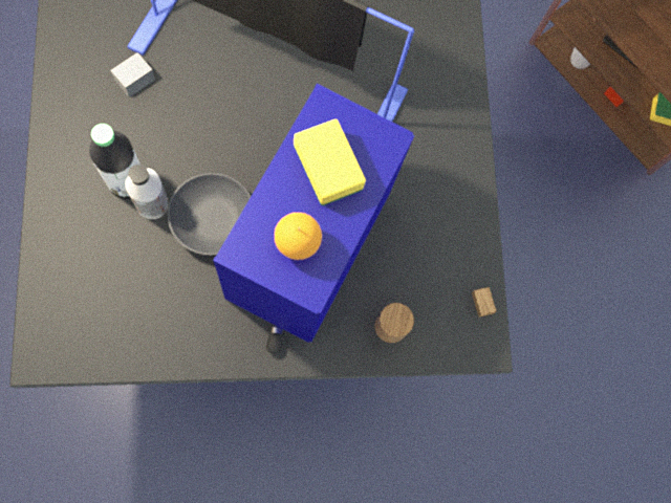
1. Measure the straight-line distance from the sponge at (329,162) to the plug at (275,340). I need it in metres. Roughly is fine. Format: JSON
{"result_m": 0.4}
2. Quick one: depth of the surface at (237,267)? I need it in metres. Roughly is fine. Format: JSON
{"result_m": 1.1}
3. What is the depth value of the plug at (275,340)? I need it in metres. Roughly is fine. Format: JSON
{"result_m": 1.3}
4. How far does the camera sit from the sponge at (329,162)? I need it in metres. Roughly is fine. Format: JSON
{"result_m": 1.1}
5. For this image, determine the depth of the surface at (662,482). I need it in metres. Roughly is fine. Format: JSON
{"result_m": 2.1}
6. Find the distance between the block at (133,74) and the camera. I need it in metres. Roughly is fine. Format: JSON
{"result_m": 1.4}
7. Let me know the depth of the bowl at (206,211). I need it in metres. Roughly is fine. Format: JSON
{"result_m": 1.4}
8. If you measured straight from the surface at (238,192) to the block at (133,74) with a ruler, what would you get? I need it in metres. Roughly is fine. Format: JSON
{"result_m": 0.3}
